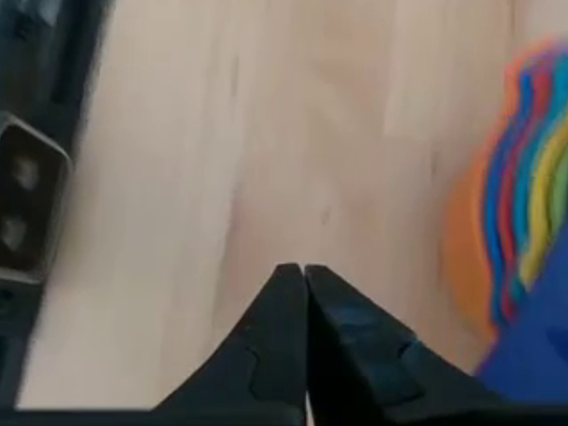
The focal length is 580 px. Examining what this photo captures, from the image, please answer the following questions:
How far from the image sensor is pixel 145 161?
0.648ft

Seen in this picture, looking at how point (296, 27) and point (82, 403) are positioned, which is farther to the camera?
point (296, 27)

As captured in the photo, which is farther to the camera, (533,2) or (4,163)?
(533,2)

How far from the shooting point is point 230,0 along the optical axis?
0.208m

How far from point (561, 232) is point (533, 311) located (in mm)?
18

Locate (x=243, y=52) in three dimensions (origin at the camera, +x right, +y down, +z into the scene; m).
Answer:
(-0.015, -0.058, 0.205)

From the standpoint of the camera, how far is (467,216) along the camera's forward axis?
0.491ft

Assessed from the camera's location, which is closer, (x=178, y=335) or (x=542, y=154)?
(x=542, y=154)

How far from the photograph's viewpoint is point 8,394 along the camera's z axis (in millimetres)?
185

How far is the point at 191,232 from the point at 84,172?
4.4 cm

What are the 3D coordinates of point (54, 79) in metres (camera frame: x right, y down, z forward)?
(-0.082, -0.047, 0.199)

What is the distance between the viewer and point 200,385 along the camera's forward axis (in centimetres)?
6.3

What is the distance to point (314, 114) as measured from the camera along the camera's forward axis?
0.200m

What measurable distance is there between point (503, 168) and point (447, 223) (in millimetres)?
48

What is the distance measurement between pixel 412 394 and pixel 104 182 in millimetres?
157

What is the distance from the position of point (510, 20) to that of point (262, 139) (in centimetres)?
9.8

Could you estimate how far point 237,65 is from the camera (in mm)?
204

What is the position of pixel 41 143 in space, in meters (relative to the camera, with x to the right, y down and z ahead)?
(-0.072, -0.020, 0.166)

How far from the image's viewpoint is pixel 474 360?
18.6cm

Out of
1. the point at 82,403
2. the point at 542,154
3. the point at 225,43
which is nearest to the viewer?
the point at 542,154

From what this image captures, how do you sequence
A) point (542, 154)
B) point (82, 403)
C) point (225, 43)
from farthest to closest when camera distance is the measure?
point (225, 43)
point (82, 403)
point (542, 154)

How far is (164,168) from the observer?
197mm
